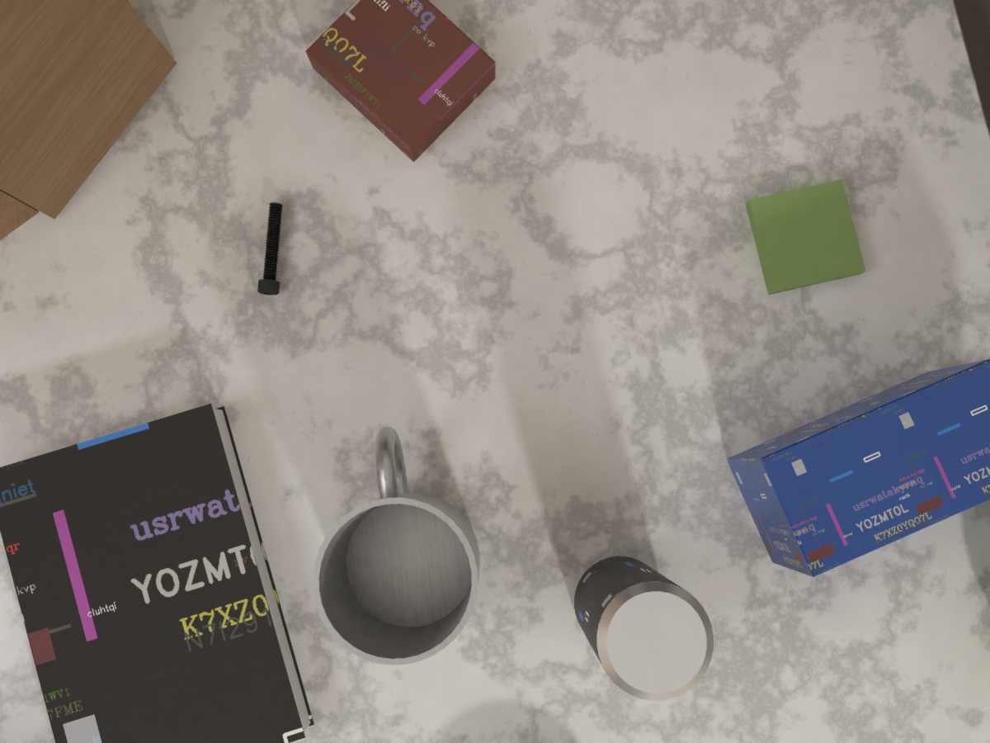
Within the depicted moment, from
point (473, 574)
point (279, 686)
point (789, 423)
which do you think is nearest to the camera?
point (473, 574)

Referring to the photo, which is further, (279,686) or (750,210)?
(750,210)

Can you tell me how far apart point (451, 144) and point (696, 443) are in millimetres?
230

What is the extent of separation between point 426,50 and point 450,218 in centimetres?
9.7

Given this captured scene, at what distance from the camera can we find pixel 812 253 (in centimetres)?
60.1

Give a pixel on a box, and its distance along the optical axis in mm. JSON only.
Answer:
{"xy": [871, 470], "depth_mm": 521}

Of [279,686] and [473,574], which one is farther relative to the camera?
[279,686]

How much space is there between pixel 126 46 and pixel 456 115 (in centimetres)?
18.8

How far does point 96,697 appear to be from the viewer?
0.556 meters

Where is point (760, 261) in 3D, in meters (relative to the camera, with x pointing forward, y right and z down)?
(0.608, 0.158, -0.066)

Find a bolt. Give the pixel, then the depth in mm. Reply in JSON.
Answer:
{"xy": [271, 252], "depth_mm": 599}

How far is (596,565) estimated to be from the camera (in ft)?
1.896

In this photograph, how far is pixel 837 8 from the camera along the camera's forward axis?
623 millimetres

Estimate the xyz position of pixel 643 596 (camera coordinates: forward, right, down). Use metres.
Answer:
(0.459, 0.067, 0.101)

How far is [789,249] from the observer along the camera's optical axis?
0.601 m

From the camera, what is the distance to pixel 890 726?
58.5 cm

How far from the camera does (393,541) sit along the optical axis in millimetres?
589

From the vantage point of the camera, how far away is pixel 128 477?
567mm

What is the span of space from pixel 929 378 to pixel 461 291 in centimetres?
26.7
